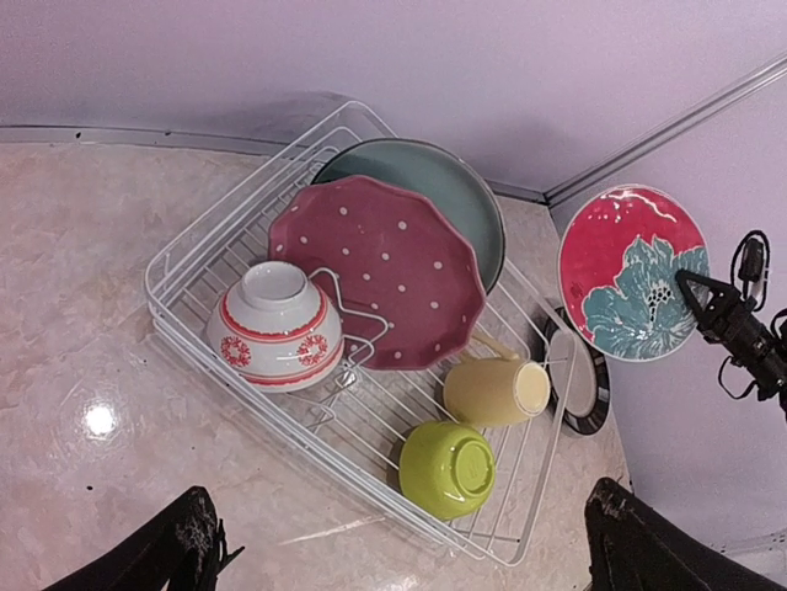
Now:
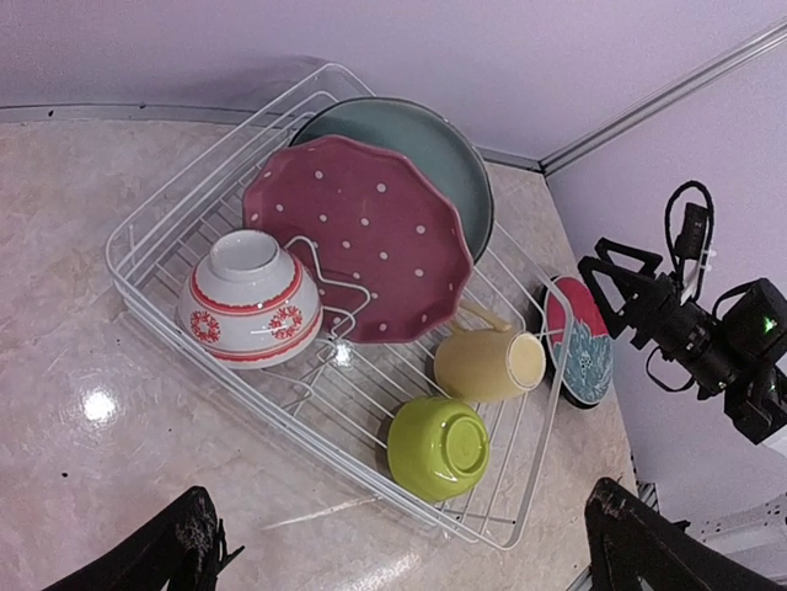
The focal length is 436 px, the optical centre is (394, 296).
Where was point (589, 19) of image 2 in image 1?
[596, 59]
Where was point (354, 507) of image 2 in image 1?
[366, 525]
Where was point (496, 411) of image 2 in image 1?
[501, 436]
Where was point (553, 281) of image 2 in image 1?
[557, 312]
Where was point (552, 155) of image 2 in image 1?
[558, 187]
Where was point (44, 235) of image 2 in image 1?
[73, 256]
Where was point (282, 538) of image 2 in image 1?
[297, 554]
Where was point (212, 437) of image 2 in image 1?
[233, 456]
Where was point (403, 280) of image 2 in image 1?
[419, 311]
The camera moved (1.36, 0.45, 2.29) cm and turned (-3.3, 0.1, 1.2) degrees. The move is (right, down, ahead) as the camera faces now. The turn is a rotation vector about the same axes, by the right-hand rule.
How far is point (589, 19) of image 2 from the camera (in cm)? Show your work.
Match in image 1: (596, 59)
Lens distortion: too large to triangulate
Depth by eye ≈ 43.7 cm
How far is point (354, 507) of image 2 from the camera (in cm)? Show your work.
Match in image 1: (366, 525)
Lens distortion: too large to triangulate
Depth by eye ≈ 38.2 cm
